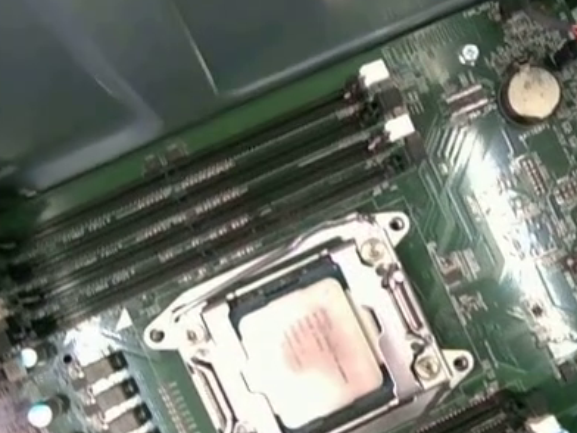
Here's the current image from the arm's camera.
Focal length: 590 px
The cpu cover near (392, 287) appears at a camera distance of 20 centimetres.
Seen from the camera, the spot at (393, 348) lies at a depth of 20 centimetres.
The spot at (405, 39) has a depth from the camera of 22 centimetres.
